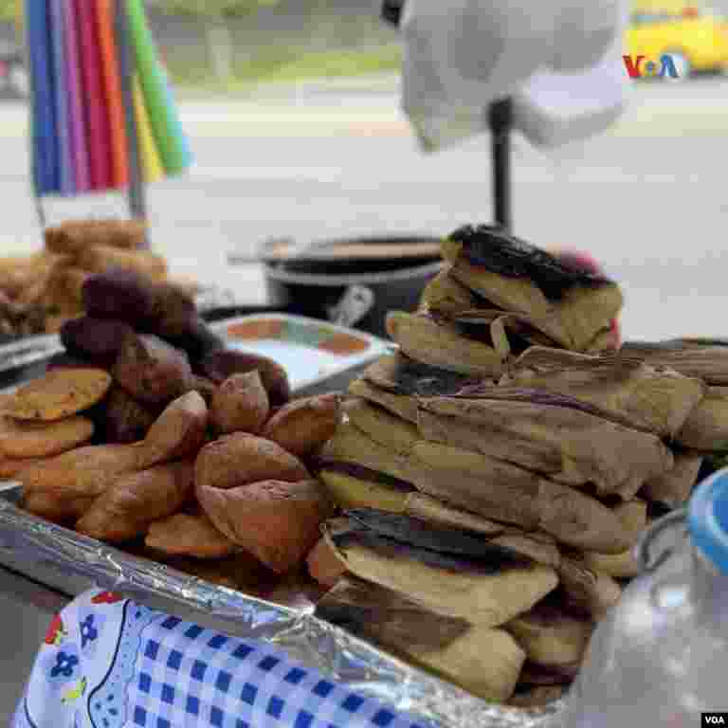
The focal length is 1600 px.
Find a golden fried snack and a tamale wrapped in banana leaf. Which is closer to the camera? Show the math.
Golden fried snack: at (137, 501), depth ≈ 114.1 cm
Tamale wrapped in banana leaf: at (548, 439), depth ≈ 97.5 cm
Compare the depths: 97.5 < 114.1
Closer to the camera: tamale wrapped in banana leaf
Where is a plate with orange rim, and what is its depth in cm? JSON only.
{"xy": [300, 345], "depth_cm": 157.0}
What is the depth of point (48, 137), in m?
2.310
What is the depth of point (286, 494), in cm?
108.3
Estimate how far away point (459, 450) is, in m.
1.002
